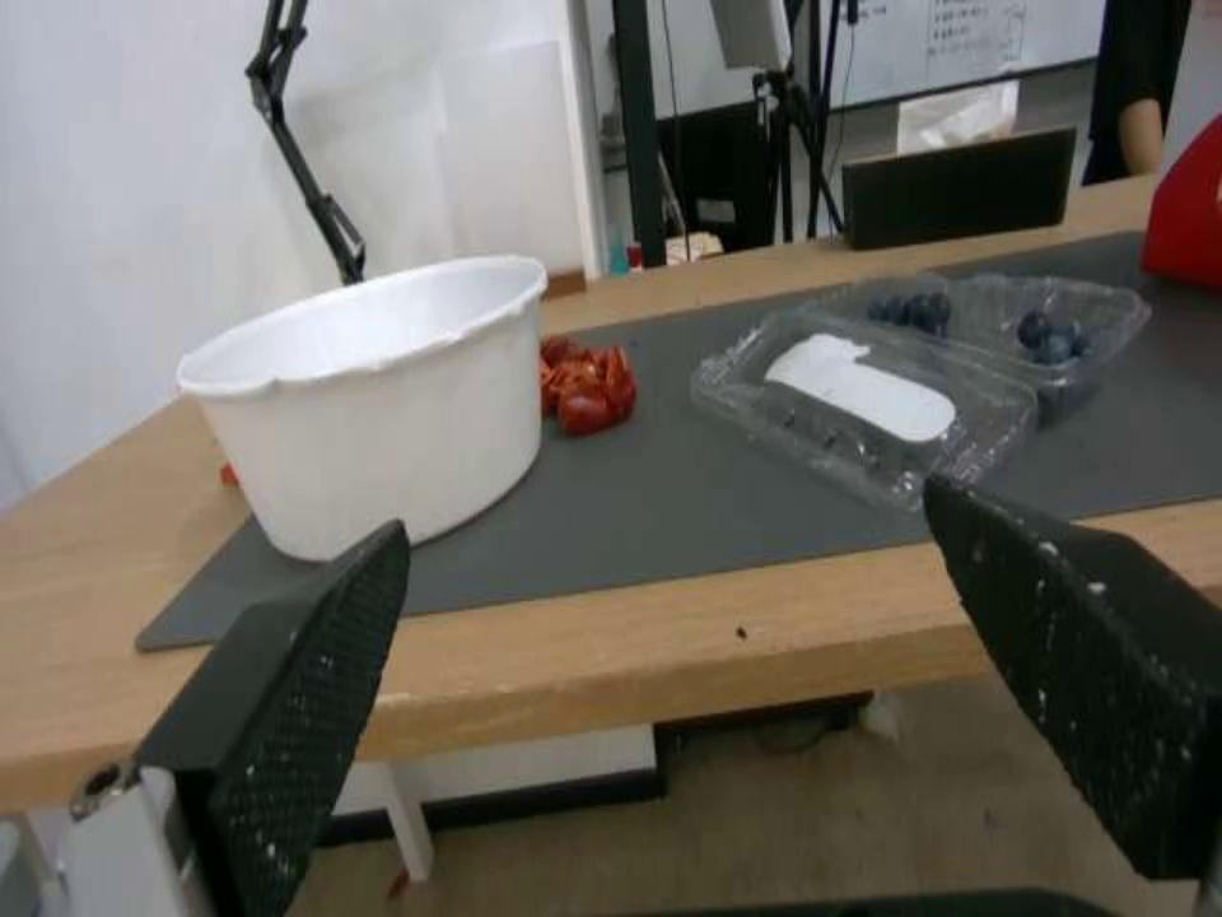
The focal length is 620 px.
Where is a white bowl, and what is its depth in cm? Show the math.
Position in the image: (376, 403)
Opposite edges: (226, 455), (536, 373)
Size in the image = √((536 - 226)² + (455 - 373)²) = 321 px
Actual size ≈ 17.8 cm
Distance from the camera = focal length · actual size / size in the image = 620 · 17.8 / 321 = 34.4 cm
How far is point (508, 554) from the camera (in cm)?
33.9
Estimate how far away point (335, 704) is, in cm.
8.9
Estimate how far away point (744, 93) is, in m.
2.595
